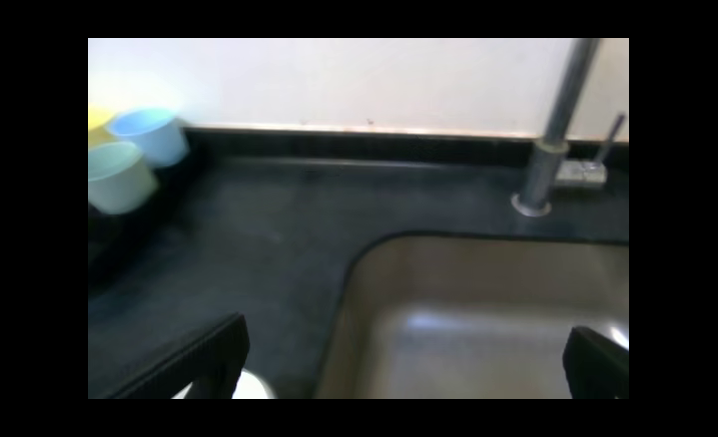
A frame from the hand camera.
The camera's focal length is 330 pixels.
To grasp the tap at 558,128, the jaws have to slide right.
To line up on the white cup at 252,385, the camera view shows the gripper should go down.
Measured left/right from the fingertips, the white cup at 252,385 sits 13.4 cm left.
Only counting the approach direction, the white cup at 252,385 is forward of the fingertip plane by 10.6 cm.
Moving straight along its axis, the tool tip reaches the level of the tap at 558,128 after 28.9 cm.
